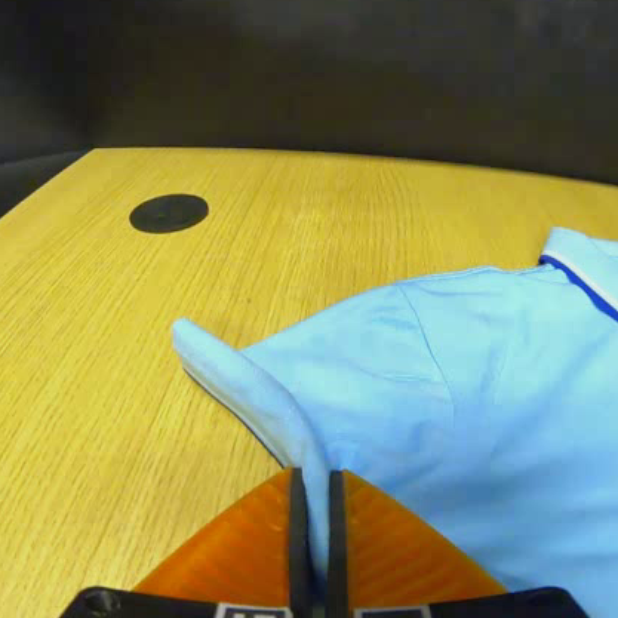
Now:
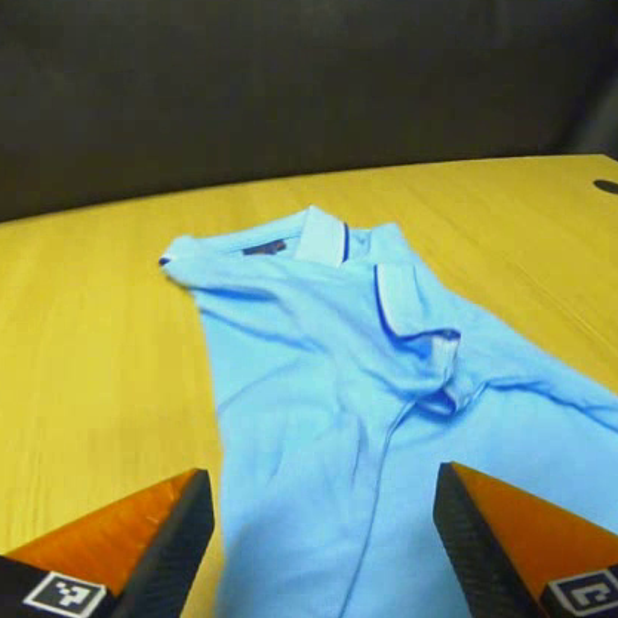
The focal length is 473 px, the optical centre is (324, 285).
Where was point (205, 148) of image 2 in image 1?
[566, 126]
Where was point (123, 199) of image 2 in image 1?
[441, 162]
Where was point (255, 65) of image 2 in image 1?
out of view
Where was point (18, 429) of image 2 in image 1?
hidden
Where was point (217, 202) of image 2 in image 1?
[573, 199]
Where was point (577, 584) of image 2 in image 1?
on the gripper
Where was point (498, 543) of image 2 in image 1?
on the gripper
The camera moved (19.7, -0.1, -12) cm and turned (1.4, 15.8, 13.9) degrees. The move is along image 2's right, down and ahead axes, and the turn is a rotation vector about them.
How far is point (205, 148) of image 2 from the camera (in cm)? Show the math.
In image 1: (566, 126)
Lens distortion: too large to triangulate
Depth ≈ 50.2 cm
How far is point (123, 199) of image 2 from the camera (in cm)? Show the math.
In image 1: (441, 162)
Lens distortion: too large to triangulate
Depth ≈ 50.8 cm
